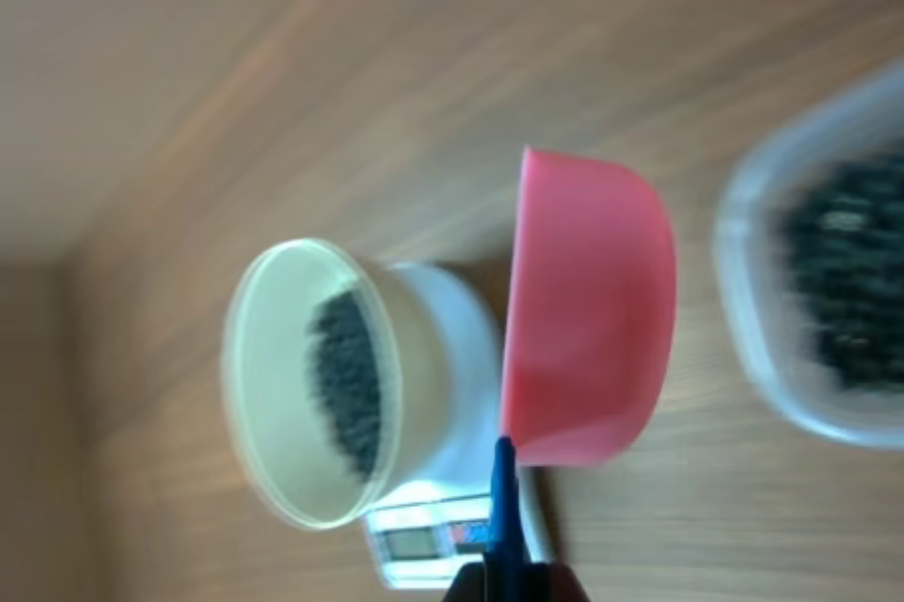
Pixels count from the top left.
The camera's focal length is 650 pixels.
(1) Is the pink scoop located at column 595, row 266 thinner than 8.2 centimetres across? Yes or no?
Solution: yes
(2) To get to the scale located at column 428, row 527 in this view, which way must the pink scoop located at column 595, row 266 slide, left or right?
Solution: left
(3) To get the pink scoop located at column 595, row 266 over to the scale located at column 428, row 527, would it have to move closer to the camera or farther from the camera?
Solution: farther
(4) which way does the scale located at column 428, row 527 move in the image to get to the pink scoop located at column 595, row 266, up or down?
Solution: up
